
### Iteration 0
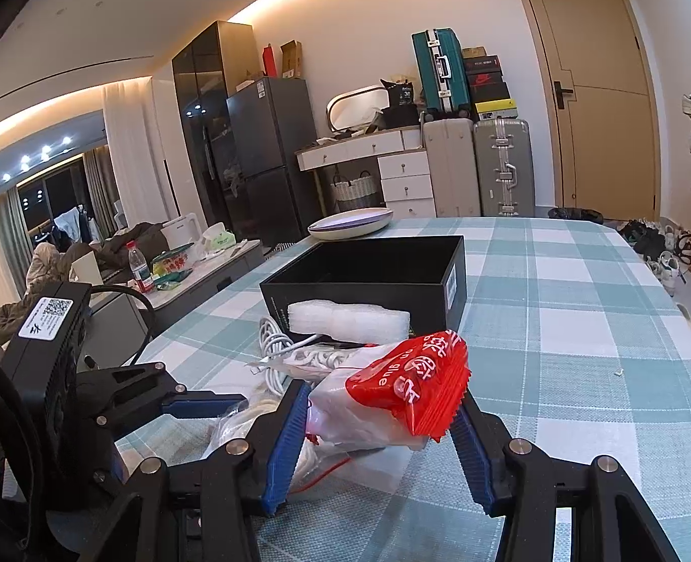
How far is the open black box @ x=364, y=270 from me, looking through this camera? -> 14.7 inches.

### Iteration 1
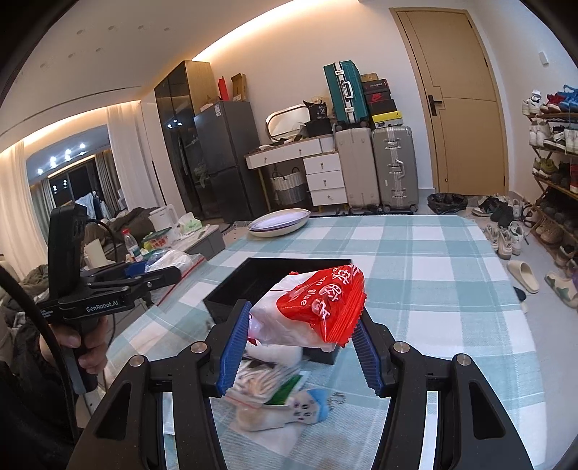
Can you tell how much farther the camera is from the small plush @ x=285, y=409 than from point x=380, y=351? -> 3.7 inches.
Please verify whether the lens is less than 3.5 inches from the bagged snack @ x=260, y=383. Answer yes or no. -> No.
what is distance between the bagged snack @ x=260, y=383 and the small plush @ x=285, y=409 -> 1.5 inches.
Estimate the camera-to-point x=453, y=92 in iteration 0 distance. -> 62.1 inches.
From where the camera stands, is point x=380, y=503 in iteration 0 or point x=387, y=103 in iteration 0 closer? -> Point x=380, y=503 in iteration 0.
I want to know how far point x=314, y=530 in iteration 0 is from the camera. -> 5.2 inches.
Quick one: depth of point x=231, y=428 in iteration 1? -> 6.7 inches.
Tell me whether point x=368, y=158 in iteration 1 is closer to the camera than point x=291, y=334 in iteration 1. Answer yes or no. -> No.
